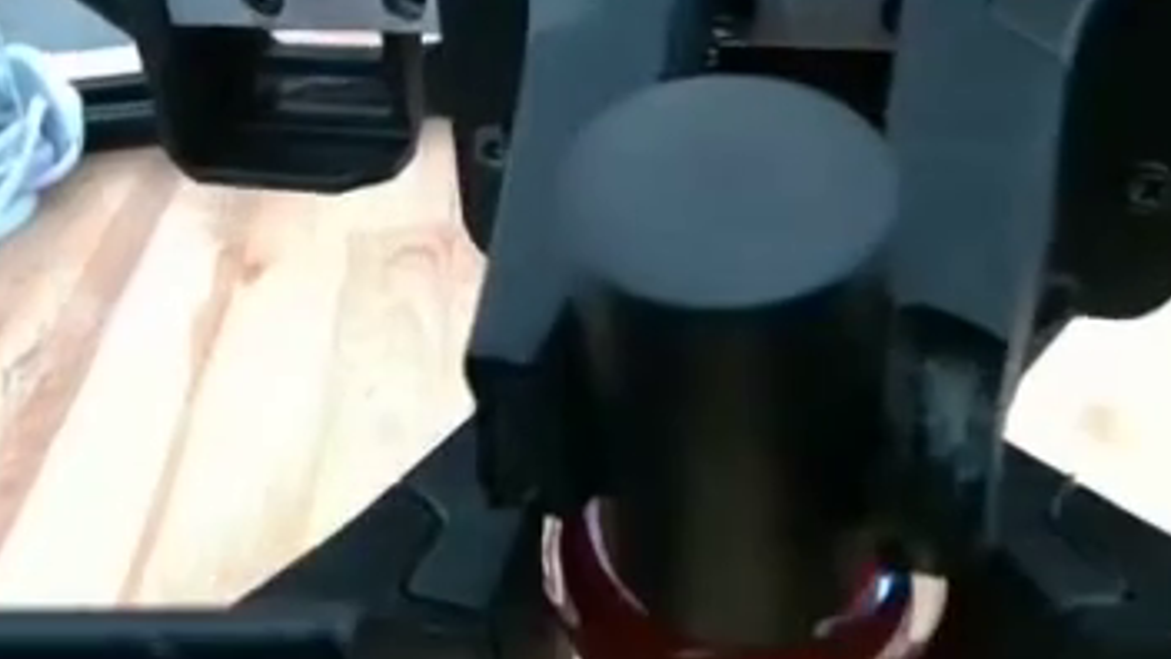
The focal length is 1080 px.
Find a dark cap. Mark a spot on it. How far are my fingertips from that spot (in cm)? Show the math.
Where the fingertips would meet: pixel (692, 393), depth ≈ 10.9 cm
Dark cap: pixel (733, 354), depth ≈ 5.5 cm
Forward = object depth − fingertip depth = 5.5 − 10.9 = -5.4 cm
Right of the fingertips ≈ -0.3 cm
Down from the fingertips ≈ -1.1 cm
Distance = √(forward² + right² + down²) = √((-5.4)² + (-0.3)² + (-1.1)²) = 5.5 cm
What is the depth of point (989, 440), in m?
0.068
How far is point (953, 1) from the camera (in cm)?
8.2
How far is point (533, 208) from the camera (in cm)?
7.5
